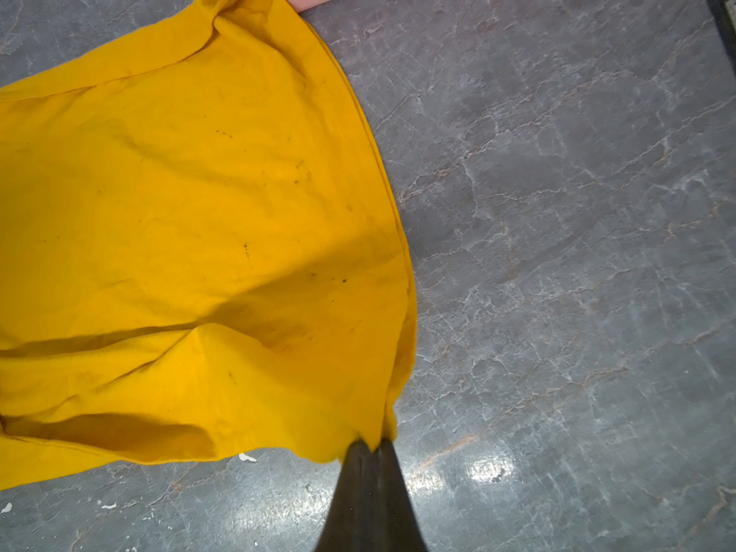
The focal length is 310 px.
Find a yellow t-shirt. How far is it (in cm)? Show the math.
Position in the image: (174, 287)
Opposite edges: (136, 31), (179, 460)
Size in pixels = sqrt((179 - 136)^2 + (460 - 31)^2) = 431 px
Real size ≈ 33.5 cm
Depth = focal length * real size / size in pixels = 310 * 33.5 / 431 = 24.1 cm
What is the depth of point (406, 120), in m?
0.25
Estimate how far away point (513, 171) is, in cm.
23.5
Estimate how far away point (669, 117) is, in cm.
22.3
